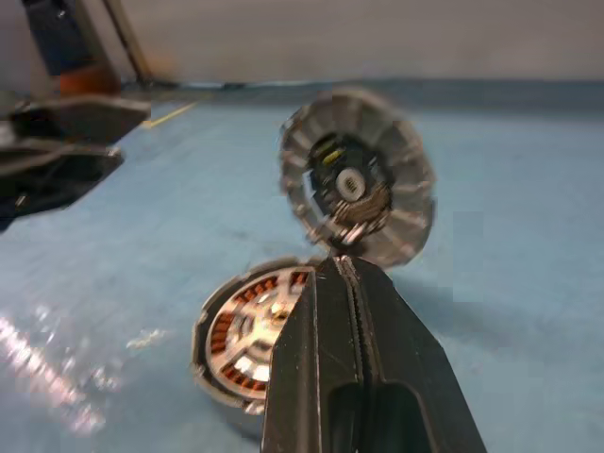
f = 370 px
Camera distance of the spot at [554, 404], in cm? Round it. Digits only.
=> 16
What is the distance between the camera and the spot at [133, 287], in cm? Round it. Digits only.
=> 29
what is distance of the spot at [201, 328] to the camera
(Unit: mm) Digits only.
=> 193
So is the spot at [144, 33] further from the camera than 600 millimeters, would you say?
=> yes
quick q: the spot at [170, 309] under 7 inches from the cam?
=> no
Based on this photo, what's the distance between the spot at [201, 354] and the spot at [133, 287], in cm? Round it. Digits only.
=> 14
